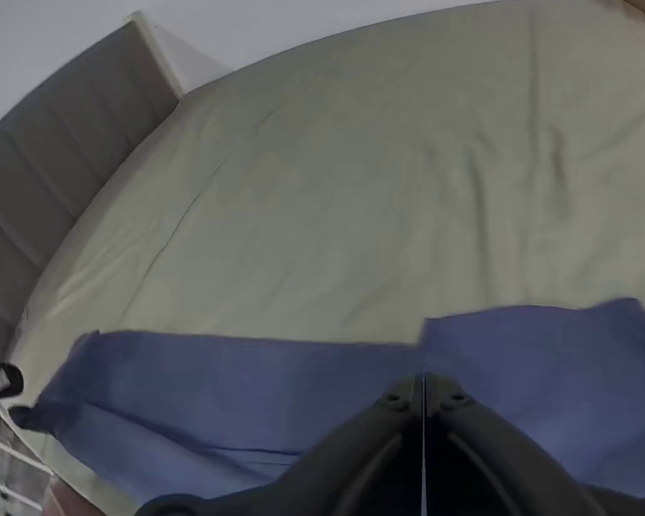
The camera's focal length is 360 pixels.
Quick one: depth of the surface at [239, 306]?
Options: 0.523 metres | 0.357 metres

0.357 metres

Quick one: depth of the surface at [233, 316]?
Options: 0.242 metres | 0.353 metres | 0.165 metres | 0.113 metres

0.353 metres

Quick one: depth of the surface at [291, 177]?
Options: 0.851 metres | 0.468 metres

0.468 metres

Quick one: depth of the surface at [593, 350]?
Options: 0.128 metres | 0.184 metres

0.184 metres

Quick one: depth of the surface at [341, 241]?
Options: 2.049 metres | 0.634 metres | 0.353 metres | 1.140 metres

0.353 metres

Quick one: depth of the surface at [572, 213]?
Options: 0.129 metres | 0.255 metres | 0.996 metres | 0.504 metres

0.255 metres

